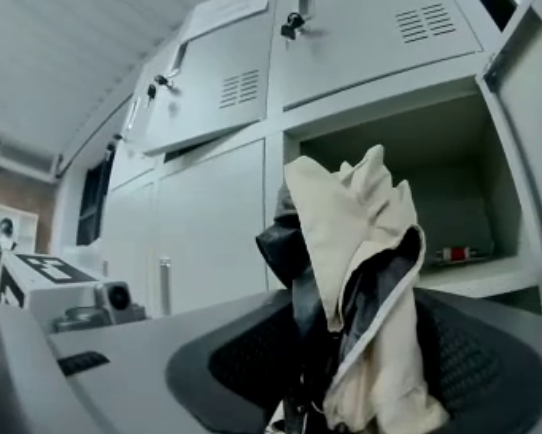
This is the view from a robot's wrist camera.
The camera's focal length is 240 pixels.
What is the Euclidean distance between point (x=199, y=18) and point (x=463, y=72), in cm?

Approximately 57.4 cm

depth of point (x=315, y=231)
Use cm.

Approximately 10.3 cm

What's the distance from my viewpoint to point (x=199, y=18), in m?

Approximately 0.464 m

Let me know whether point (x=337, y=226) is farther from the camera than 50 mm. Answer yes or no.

Yes

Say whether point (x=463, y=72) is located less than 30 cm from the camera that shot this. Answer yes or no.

Yes

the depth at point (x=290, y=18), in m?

Approximately 0.278 m

